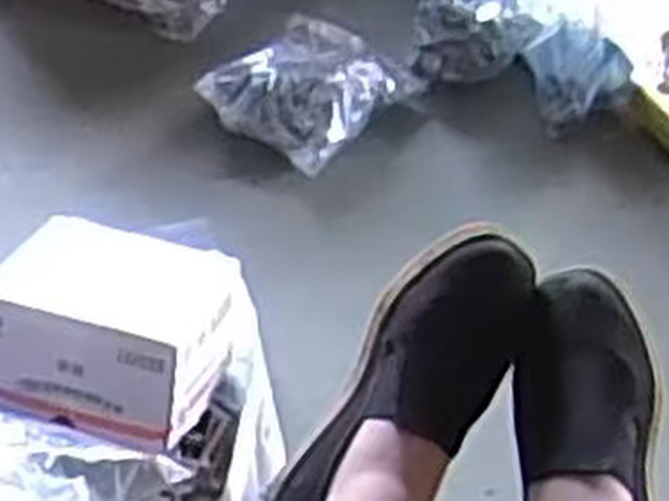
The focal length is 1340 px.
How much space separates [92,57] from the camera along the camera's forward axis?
1.309 meters

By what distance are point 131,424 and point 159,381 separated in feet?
0.135

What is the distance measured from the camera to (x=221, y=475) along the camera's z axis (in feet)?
2.988

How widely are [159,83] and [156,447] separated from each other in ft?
1.602

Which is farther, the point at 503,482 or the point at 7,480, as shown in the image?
the point at 503,482

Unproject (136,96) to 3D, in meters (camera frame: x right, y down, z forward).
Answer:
(-0.187, -0.146, 1.252)

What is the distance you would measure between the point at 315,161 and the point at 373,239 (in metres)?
0.090

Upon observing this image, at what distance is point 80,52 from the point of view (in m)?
1.317

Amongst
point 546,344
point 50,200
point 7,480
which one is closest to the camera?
point 7,480

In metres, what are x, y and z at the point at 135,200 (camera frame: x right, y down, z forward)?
(-0.172, -0.043, 1.143)

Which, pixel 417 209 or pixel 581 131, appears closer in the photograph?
pixel 417 209

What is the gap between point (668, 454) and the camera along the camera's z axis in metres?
1.023

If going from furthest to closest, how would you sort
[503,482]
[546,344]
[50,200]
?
[50,200]
[503,482]
[546,344]

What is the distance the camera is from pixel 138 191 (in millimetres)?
1151

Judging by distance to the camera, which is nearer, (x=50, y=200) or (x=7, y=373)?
(x=7, y=373)

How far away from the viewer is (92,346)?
87.1 cm

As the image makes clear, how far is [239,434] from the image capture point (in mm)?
932

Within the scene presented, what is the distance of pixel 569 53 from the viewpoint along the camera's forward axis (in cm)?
132.1

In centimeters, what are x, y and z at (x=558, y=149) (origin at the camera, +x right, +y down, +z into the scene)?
(21.3, -9.7, 128.1)

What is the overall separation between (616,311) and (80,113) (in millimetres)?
591

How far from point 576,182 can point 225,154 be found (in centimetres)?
32.3

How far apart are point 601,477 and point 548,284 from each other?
0.436 ft

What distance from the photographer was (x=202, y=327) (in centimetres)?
89.5
